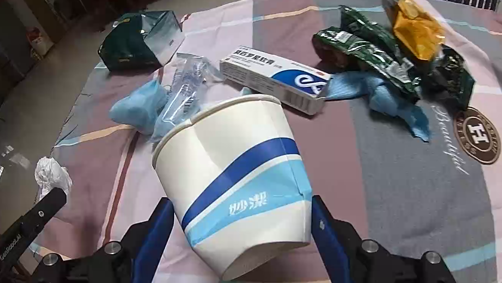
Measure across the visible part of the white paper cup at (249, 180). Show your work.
Actual size: about 7.0 cm
Opposite edges: (175, 214), (301, 157)
Size in pixels = sqrt((301 - 175)^2 + (214 - 157)^2) = 138 px
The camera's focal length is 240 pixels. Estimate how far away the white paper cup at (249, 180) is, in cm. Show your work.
Distance from the camera = focal length * actual size / size in pixels = 240 * 7.0 / 138 = 12.2 cm
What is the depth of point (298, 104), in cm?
24.2
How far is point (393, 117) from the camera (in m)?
0.217
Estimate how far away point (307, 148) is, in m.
0.225
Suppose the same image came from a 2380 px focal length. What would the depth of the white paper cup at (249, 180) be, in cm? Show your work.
Distance from the camera = focal length * actual size / size in pixels = 2380 * 7.0 / 138 = 120.7 cm
